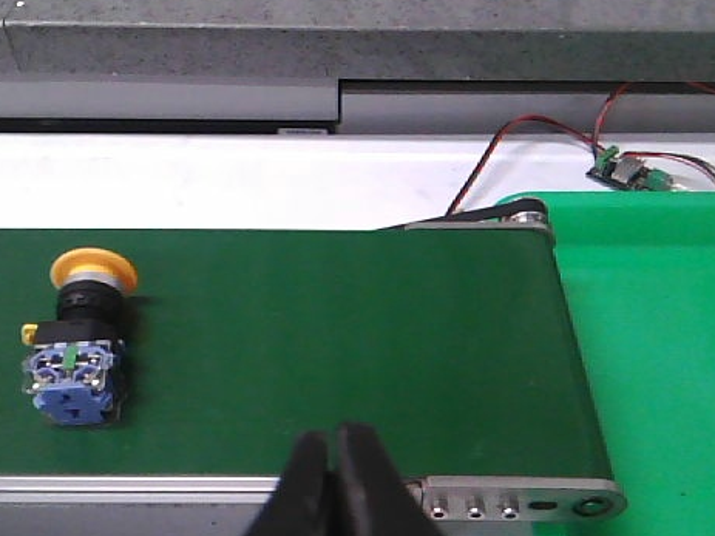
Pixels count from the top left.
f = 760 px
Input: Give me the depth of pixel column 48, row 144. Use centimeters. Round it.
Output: Roughly 57 centimeters.
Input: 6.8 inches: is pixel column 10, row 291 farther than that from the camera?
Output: yep
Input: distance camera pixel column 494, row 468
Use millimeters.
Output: I'd estimate 307 millimeters.
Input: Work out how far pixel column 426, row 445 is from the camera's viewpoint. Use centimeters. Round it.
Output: The camera is 32 centimeters from pixel column 426, row 445.
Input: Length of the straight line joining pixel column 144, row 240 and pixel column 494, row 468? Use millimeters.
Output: About 215 millimeters apart.
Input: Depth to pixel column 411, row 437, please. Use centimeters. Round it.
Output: I'd estimate 32 centimeters.
